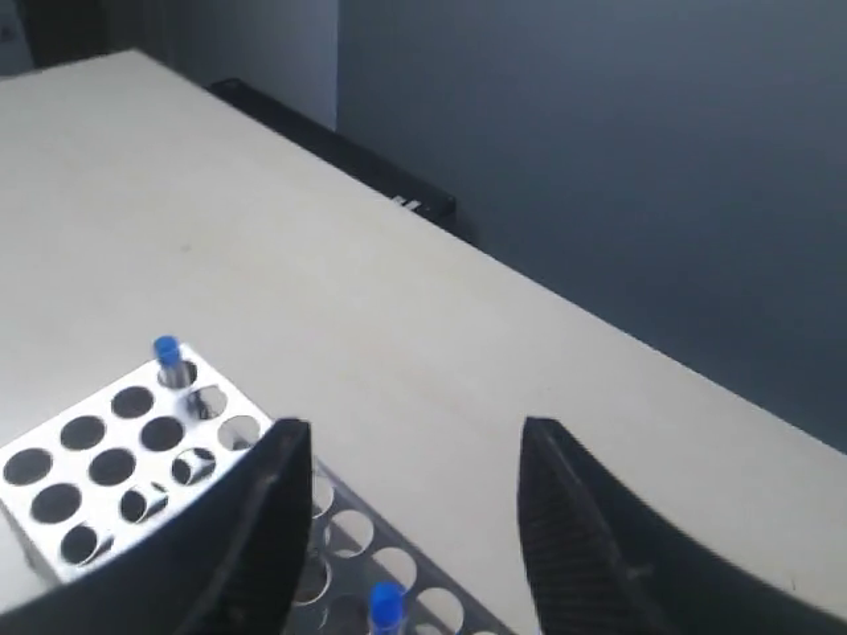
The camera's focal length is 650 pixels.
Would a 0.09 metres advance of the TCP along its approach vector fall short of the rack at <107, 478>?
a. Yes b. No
a

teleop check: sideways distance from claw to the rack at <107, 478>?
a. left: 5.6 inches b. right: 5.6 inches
a

